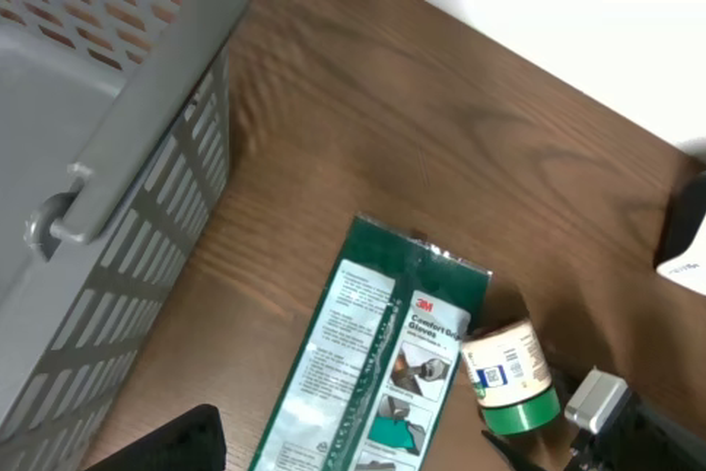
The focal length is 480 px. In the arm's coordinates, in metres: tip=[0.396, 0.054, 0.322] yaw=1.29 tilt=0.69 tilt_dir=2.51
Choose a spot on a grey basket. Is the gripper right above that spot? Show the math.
Grey basket: at (89, 159)
Where the gripper would land: (313, 371)
Error right in the picture ~ -0.084 m
Error up in the picture ~ 0.070 m
Picture right, in the arm's axes = (cos(yaw), sin(yaw)) = (cos(1.29), sin(1.29)) = (0.277, 0.961)
Picture up, in the arm's axes = (-sin(yaw), cos(yaw)) = (-0.961, 0.277)
Move = error right * picture right + error up * picture up = -0.084 * (0.277, 0.961) + 0.070 * (-0.961, 0.277) = (-0.091, -0.061) m
Target = tip + move = (0.396, 0.054) + (-0.091, -0.061) = (0.305, -0.007) m
Length of the move = sqrt((-0.091)**2 + (-0.061)**2) = 0.110 m
Lined up (within 0.02 m)? 0.110 >= 0.02, so no
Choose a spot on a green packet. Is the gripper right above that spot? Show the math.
Green packet: at (349, 432)
Where the gripper would land: (313, 371)
Error right in the picture ~ 0.031 m
Error up in the picture ~ -0.049 m
Picture right, in the arm's axes = (cos(yaw), sin(yaw)) = (cos(1.29), sin(1.29)) = (0.277, 0.961)
Picture up, in the arm's axes = (-sin(yaw), cos(yaw)) = (-0.961, 0.277)
Move = error right * picture right + error up * picture up = 0.031 * (0.277, 0.961) + (-0.049) * (-0.961, 0.277) = (0.056, 0.016) m
Target = tip + move = (0.396, 0.054) + (0.056, 0.016) = (0.452, 0.070) m
Length of the move = sqrt(0.056**2 + 0.016**2) = 0.058 m
Lined up (within 0.02 m)? 0.058 >= 0.02, so no
